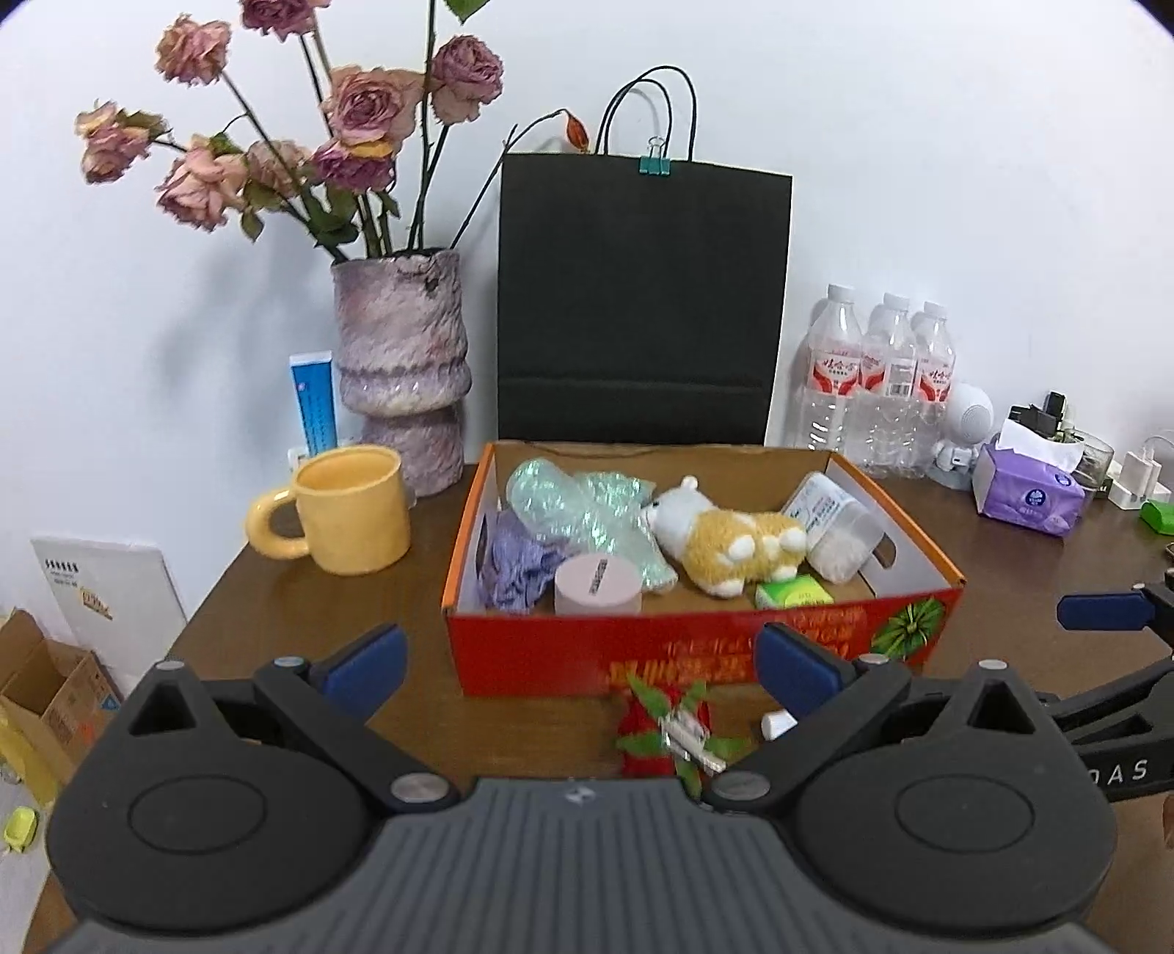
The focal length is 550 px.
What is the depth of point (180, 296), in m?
0.521
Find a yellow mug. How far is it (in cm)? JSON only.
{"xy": [348, 494], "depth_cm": 38.5}
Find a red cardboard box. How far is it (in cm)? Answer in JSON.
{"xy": [687, 634], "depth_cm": 28.8}
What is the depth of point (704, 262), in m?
0.433
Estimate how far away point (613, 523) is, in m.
0.390
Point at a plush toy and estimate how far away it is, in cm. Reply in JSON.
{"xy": [727, 551], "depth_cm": 37.3}
